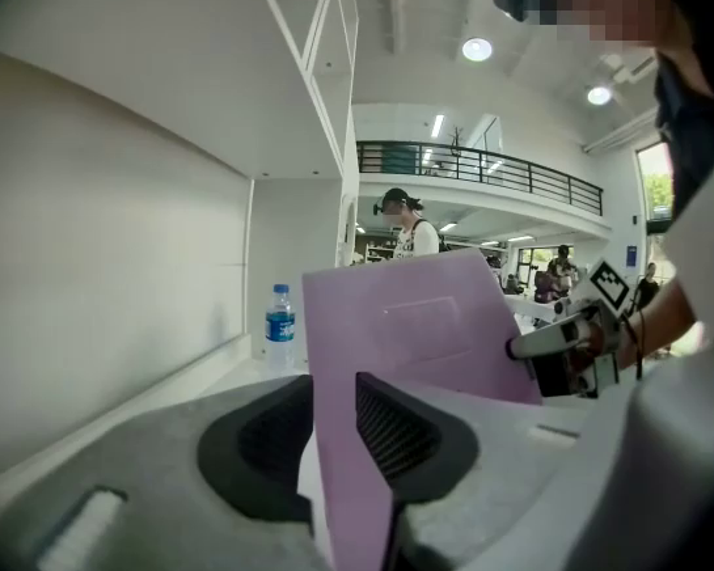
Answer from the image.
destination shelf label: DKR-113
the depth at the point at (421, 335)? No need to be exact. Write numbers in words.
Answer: nineteen centimetres
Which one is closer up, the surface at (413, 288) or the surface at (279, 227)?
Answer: the surface at (413, 288)
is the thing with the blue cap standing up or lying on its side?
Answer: it's standing upright.
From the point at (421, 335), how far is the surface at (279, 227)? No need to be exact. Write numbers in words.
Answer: forty-two centimetres
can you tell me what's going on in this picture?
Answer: a gripper is holding a flat purple item next to a white shelf, with another hand-held gripper on the right and people in a big bright room behind.
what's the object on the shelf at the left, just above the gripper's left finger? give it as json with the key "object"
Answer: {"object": "plastic water bottle"}
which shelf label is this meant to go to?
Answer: shelf DKR-113
